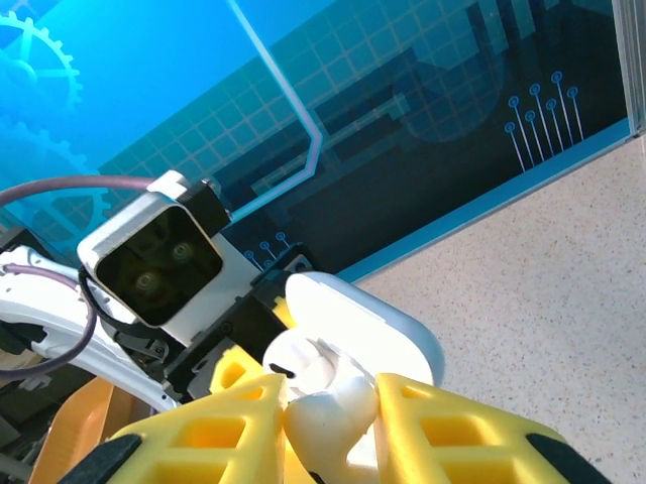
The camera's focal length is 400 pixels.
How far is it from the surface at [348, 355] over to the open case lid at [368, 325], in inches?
roughly 0.6 inches
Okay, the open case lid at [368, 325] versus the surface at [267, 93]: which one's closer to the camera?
the open case lid at [368, 325]
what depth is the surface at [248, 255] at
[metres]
roughly 0.766 metres
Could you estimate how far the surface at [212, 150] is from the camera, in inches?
roughly 25.6 inches
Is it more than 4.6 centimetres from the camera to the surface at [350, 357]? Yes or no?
yes
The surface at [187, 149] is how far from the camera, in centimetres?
roughly 64.6 centimetres
